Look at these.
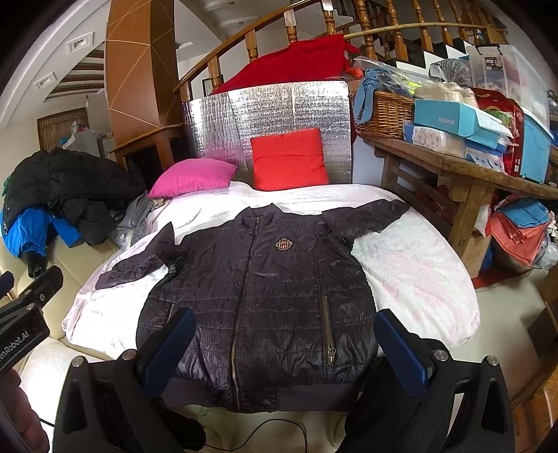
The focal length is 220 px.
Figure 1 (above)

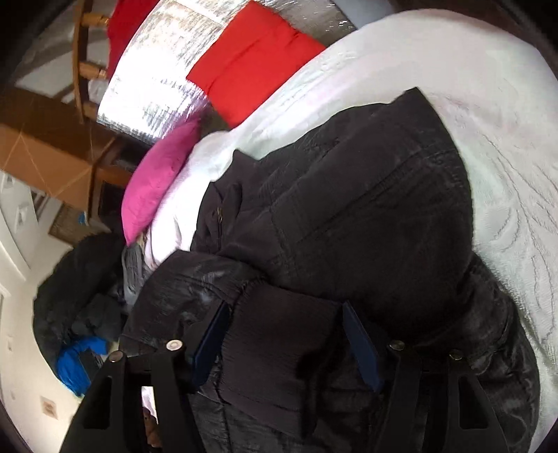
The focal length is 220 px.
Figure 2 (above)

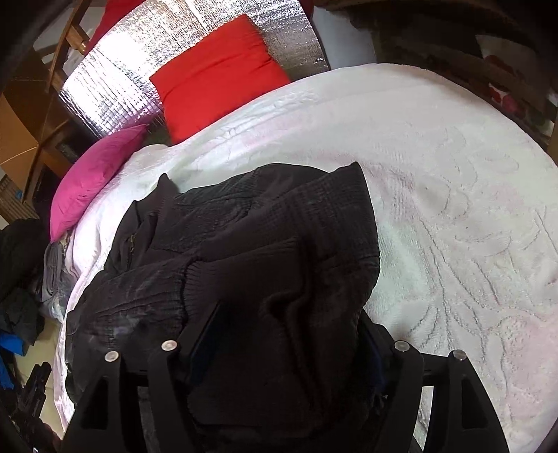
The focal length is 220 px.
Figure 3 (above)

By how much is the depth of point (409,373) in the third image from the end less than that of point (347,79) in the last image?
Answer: 9.2 inches
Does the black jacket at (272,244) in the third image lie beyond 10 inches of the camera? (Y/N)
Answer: N
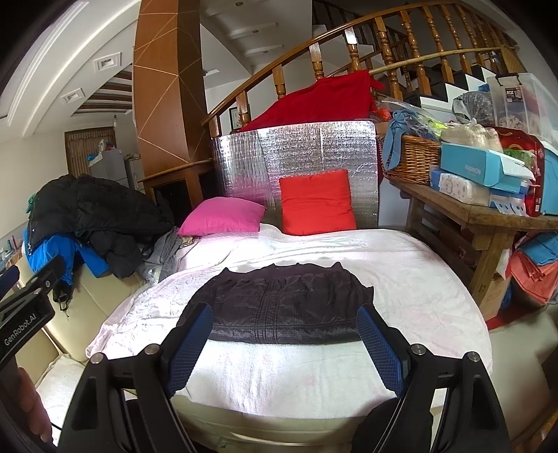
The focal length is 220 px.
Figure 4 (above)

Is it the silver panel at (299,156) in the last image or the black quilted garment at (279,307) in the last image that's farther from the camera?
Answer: the silver panel
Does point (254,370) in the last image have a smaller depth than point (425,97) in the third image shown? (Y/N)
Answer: N
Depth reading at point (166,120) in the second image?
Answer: 28.6 inches
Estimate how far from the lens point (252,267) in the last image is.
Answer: 33.1 inches
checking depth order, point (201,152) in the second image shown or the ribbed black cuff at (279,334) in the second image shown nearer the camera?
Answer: the ribbed black cuff at (279,334) in the second image shown
